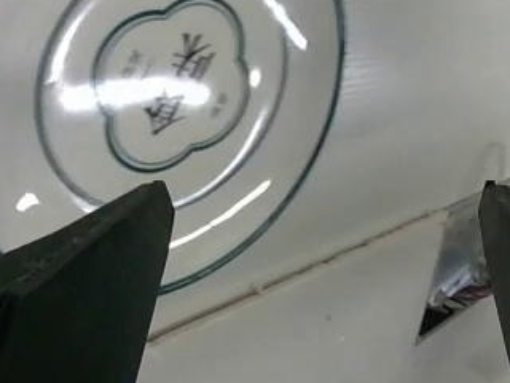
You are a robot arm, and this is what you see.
**What side-to-side motion aligns the claw with the white plate at [150, 35]?
Options: left: 71 millimetres | right: 71 millimetres**
left: 71 millimetres

**How far does the white plate at [150, 35] lie from the point of view of this shot?
Options: 62 millimetres | 123 millimetres | 31 millimetres | 245 millimetres**
245 millimetres

